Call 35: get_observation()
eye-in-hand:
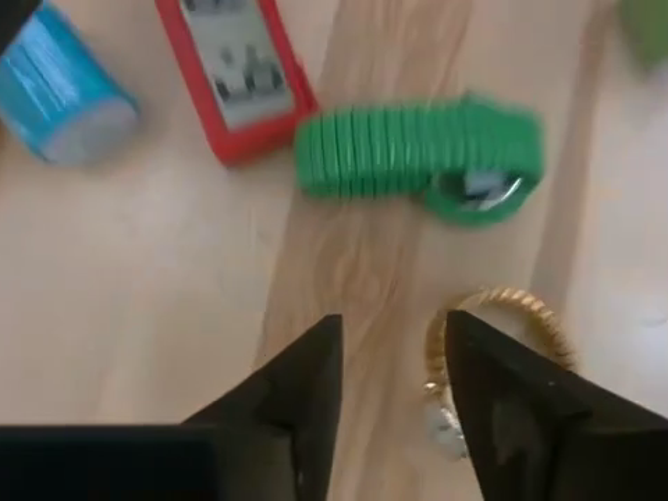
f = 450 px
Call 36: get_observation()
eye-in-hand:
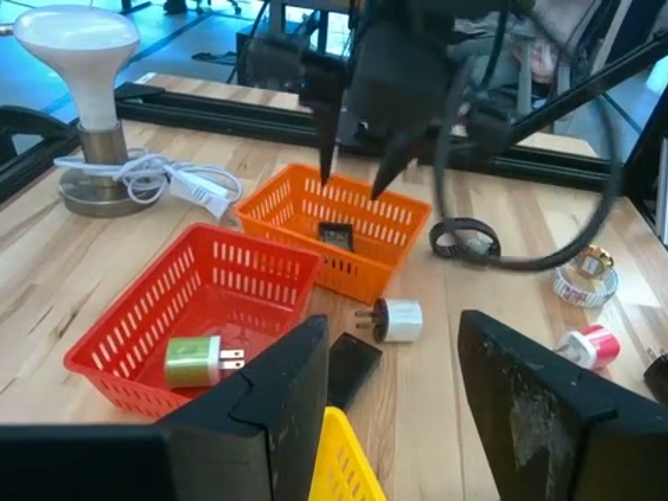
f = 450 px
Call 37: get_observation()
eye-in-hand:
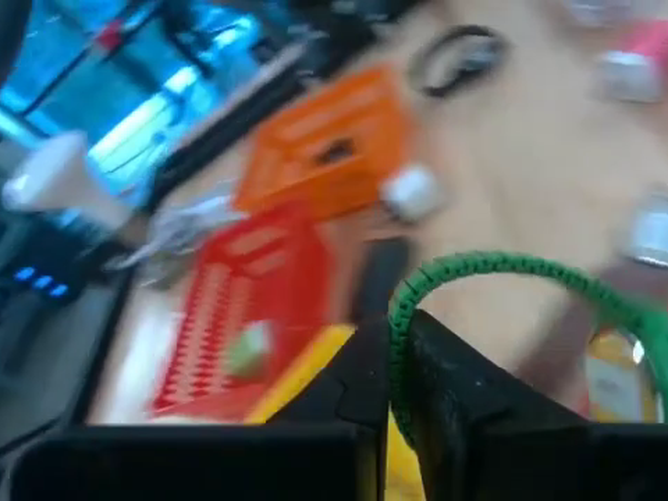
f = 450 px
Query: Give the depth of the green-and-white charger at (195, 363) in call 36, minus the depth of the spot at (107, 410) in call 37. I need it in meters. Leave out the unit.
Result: -0.151
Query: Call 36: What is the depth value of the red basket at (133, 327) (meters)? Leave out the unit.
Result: 0.312
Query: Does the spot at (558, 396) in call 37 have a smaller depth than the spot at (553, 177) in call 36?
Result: Yep.
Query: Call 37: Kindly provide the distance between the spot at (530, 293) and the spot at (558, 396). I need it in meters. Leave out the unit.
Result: 0.057
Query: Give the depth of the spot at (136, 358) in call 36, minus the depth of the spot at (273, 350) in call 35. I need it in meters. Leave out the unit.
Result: 0.173
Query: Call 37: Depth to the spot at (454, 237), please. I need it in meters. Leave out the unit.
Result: 0.291
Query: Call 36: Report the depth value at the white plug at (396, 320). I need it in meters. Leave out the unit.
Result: 0.349
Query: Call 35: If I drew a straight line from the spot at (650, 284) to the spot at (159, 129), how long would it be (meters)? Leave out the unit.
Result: 0.178
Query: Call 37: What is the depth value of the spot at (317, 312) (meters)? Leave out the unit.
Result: 0.319
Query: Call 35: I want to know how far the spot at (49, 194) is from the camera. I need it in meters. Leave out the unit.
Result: 0.137
